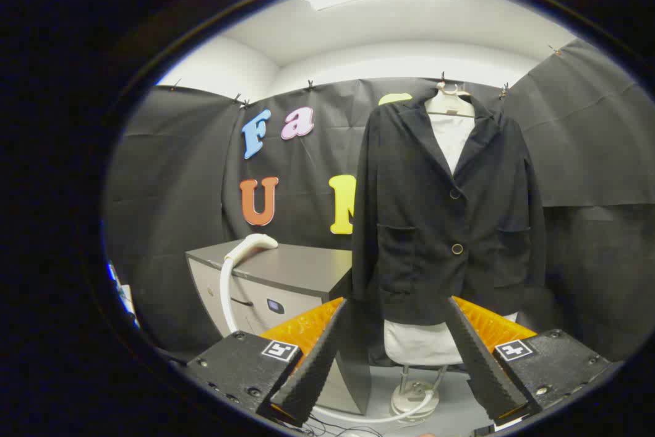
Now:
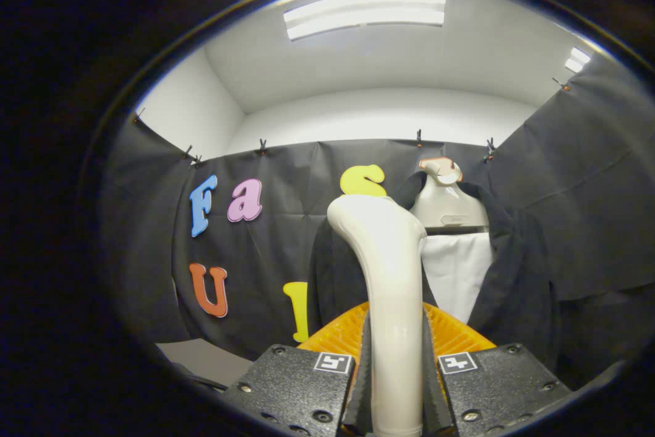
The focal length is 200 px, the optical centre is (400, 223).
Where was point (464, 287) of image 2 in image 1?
[457, 140]
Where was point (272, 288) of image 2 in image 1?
[319, 184]
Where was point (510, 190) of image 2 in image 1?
[516, 118]
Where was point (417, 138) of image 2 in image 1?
[441, 77]
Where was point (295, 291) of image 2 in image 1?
[339, 183]
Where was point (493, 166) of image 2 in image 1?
[505, 102]
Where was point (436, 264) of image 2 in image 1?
[440, 127]
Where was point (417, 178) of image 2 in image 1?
[430, 90]
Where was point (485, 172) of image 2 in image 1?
[499, 105]
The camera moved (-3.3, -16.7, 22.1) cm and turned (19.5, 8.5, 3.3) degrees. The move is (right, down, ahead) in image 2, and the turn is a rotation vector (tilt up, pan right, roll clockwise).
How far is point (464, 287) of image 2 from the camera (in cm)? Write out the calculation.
Match in image 1: (457, 140)
Lens distortion: too large to triangulate
Depth ≈ 24.3 cm
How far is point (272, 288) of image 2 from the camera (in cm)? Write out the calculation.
Match in image 1: (319, 184)
Lens distortion: too large to triangulate
Depth ≈ 59.6 cm
